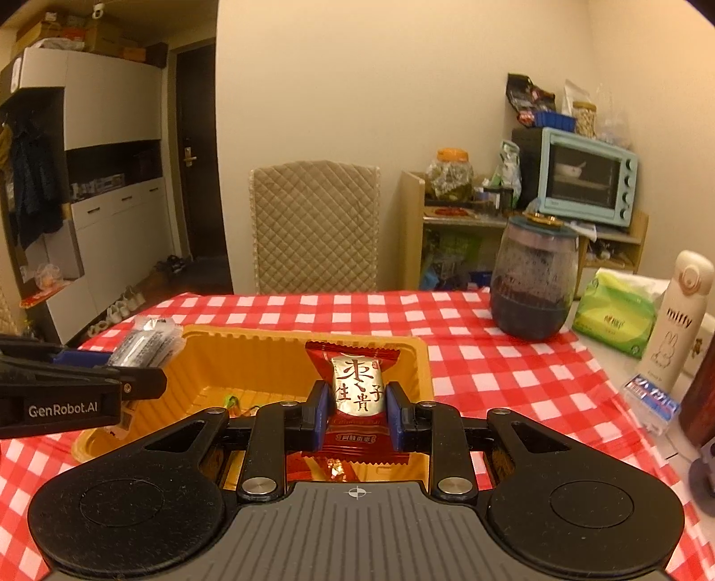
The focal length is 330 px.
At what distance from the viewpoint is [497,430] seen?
3.08 inches

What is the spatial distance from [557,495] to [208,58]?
11.178ft

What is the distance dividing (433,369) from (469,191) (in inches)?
33.98

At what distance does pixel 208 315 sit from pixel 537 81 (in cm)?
146.3

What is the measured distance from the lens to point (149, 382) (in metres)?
0.161

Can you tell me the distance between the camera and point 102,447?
0.643 ft

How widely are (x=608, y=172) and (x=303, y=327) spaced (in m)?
1.192

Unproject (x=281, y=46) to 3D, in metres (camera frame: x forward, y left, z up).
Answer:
(0.985, 0.296, 1.028)

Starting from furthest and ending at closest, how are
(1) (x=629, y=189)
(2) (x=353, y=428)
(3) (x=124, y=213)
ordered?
(3) (x=124, y=213) → (1) (x=629, y=189) → (2) (x=353, y=428)

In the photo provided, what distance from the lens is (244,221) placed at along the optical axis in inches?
51.19

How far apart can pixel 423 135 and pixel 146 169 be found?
2484mm

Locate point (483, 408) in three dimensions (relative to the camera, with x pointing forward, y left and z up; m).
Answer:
(0.320, -0.132, -0.104)

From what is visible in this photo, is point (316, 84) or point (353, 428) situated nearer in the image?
point (353, 428)

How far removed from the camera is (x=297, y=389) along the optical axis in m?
0.343

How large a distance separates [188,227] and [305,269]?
2399mm

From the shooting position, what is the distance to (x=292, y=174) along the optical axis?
40.00 inches

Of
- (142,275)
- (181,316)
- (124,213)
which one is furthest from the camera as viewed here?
(142,275)

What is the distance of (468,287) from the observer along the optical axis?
3.660 feet

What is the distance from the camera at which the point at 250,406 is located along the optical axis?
12.86 inches

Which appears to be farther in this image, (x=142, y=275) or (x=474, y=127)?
(x=142, y=275)

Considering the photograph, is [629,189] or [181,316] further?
[629,189]

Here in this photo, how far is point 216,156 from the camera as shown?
259.3 centimetres

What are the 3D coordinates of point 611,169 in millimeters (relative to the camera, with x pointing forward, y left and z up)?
(871, -925, 506)
